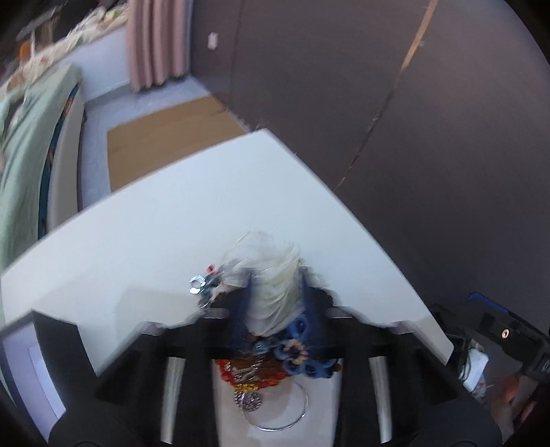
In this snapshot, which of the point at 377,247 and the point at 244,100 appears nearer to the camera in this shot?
the point at 377,247

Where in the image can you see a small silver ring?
(196, 284)

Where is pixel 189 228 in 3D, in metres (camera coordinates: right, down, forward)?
(-0.079, 0.007, 0.185)

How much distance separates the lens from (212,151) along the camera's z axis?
0.240 metres

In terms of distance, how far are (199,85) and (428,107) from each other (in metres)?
1.424

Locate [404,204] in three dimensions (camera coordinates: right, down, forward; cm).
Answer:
(35.4, -4.6, 50.0)

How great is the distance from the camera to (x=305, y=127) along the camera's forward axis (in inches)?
26.70

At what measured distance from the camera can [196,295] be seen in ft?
0.513

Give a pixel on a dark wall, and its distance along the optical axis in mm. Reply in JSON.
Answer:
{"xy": [413, 120], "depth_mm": 379}

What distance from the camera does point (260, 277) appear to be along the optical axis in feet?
0.403

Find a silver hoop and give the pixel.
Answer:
[278, 406]

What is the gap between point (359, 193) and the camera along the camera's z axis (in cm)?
62.1

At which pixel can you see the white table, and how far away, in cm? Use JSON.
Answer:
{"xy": [193, 213], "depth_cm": 19.3}

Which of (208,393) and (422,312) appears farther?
(422,312)

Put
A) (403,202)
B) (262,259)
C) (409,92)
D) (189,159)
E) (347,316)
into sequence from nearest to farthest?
(347,316) < (262,259) < (189,159) < (409,92) < (403,202)

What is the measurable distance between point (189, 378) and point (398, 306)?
7.98 inches

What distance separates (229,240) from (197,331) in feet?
0.391

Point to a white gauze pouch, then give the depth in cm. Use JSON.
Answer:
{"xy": [266, 275], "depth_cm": 12.4}

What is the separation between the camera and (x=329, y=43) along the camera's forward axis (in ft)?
1.410

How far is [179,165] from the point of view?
0.221 m

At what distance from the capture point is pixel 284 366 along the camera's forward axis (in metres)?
0.094

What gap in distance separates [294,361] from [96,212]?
23.4 cm
